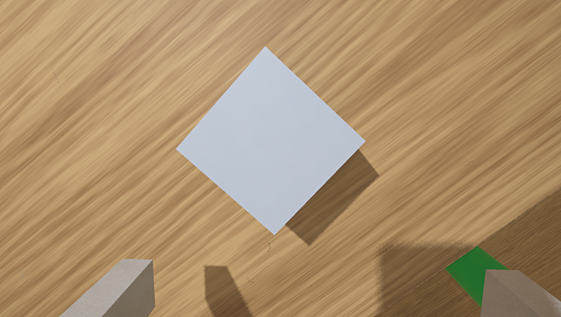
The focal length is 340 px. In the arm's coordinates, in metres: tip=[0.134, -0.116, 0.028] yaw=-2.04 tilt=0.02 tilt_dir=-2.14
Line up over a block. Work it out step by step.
Block: pixel (270, 142)
Going straight down, the gripper lands at: (306, 228)
Offset right in the picture: about -0.015 m
Offset up in the picture: about 0.047 m
Picture right, in the arm's axes = (cos(yaw), sin(yaw)) = (cos(-2.04), sin(-2.04)) = (-0.452, -0.892)
Picture up, in the arm's axes = (-sin(yaw), cos(yaw)) = (0.892, -0.452)
Move = offset right * picture right + offset up * picture up = -0.015 * (-0.452, -0.892) + 0.047 * (0.892, -0.452) = (0.049, -0.008) m
Target = tip + move = (0.134, -0.116) + (0.049, -0.008) = (0.183, -0.124) m
Distance to move = sqrt(0.049^2 + (-0.008)^2) = 0.050 m
Lined up before the move (within 0.02 m)? 0.050 >= 0.02, so no
